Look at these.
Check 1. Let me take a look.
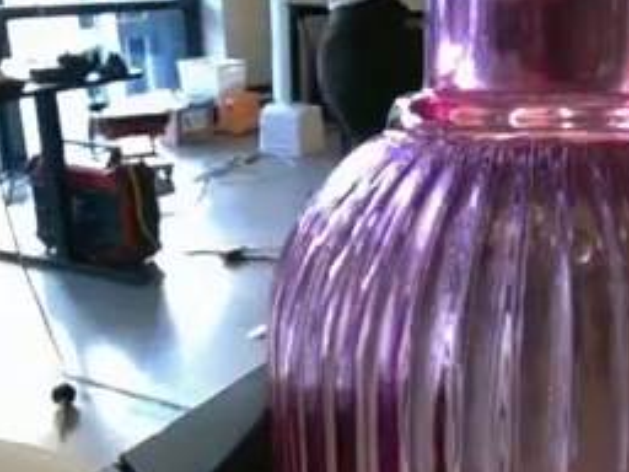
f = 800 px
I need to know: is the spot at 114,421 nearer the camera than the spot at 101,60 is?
yes
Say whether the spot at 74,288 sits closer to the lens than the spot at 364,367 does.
no
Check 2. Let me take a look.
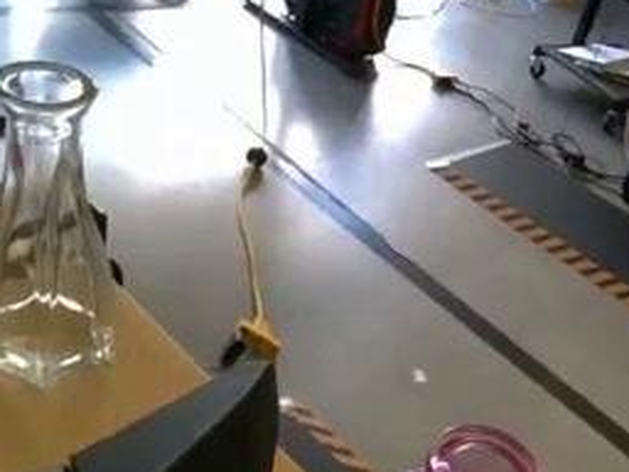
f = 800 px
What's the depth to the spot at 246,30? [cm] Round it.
around 331 cm
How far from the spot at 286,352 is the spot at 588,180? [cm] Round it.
around 154 cm
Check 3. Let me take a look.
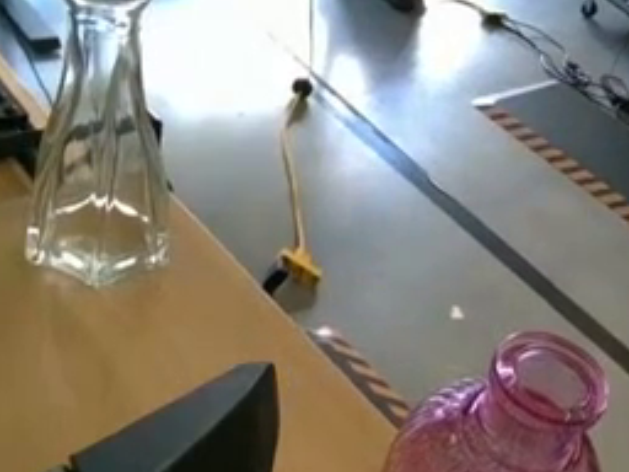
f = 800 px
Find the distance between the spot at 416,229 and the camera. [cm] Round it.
around 206 cm
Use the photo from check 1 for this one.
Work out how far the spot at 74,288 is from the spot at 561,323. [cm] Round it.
around 309 cm
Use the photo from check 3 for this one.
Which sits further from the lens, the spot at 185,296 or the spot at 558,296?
the spot at 558,296
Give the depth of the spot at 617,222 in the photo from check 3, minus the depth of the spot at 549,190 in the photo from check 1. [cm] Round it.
219 cm
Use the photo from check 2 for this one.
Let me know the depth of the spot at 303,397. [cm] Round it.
around 175 cm
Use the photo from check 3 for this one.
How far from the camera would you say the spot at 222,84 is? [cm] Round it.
around 243 cm
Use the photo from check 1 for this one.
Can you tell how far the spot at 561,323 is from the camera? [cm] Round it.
around 6 cm
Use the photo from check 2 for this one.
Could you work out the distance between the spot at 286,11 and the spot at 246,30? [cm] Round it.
around 25 cm
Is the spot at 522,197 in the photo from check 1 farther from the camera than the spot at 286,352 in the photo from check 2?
no
